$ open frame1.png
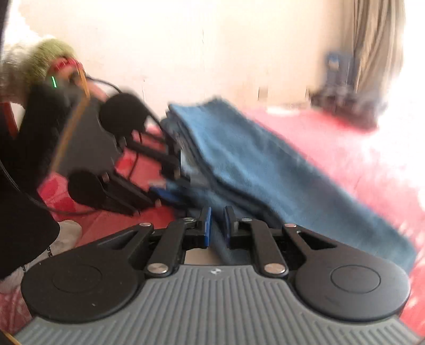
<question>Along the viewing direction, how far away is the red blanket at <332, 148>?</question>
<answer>37 centimetres</answer>
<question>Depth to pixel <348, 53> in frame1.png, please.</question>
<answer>128 centimetres</answer>
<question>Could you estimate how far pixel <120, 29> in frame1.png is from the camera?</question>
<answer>78 centimetres</answer>
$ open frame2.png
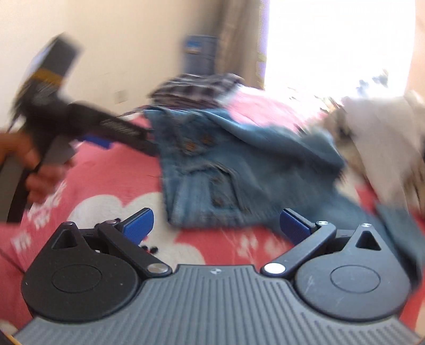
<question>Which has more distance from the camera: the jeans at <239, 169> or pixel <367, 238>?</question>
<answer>the jeans at <239, 169></answer>
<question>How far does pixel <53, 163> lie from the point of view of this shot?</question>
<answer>16 centimetres</answer>
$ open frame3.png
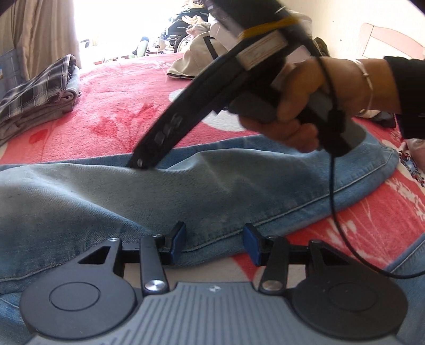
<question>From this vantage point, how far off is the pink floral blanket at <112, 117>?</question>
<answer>29 centimetres</answer>
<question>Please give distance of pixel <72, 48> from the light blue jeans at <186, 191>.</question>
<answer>161 centimetres</answer>
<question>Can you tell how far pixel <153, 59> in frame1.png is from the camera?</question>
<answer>95 centimetres</answer>
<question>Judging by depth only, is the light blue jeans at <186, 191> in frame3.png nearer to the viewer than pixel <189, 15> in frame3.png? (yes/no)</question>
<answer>yes</answer>
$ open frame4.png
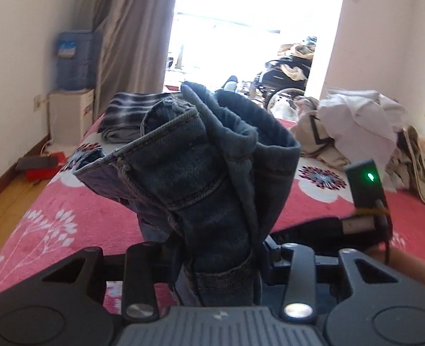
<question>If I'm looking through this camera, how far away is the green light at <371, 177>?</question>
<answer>22 centimetres</answer>
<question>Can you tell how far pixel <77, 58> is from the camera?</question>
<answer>143 centimetres</answer>
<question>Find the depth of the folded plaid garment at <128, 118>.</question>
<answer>60 centimetres</answer>
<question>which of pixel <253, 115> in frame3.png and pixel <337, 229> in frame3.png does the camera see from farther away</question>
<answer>pixel <337, 229> in frame3.png</answer>
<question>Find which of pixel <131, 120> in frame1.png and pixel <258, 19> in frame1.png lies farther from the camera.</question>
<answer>pixel <258, 19> in frame1.png</answer>
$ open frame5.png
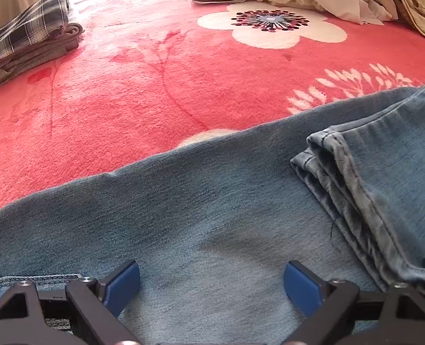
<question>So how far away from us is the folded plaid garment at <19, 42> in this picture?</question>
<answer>34 centimetres</answer>
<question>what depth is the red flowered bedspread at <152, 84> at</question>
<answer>29 centimetres</answer>
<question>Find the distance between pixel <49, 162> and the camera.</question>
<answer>22 centimetres</answer>
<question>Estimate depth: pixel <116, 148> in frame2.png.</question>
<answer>39 centimetres</answer>
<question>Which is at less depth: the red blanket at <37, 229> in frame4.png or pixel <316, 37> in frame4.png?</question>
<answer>the red blanket at <37, 229> in frame4.png</answer>
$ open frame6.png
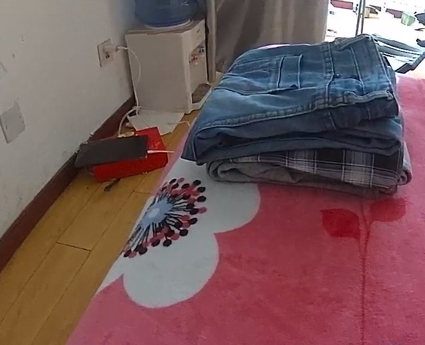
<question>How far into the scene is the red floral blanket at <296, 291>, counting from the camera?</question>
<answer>36 centimetres</answer>
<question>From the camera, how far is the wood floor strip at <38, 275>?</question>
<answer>106 centimetres</answer>
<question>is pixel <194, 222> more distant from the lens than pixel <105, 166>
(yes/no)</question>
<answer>no</answer>
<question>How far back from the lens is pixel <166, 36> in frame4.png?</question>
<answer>165 centimetres</answer>
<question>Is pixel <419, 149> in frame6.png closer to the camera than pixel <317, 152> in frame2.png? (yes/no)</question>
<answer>no</answer>
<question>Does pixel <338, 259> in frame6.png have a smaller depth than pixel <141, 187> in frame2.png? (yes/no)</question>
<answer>no</answer>
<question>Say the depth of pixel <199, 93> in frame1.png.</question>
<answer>119 centimetres</answer>
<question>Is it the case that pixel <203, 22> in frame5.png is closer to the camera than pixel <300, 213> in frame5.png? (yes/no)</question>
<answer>no</answer>
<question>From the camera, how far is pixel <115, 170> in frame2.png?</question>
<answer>34 centimetres</answer>
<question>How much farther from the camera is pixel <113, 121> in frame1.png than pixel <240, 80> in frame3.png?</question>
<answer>3 centimetres</answer>
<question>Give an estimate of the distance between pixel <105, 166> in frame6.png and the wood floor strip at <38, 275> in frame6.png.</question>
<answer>43 centimetres</answer>
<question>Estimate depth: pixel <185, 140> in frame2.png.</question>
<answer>36 centimetres</answer>
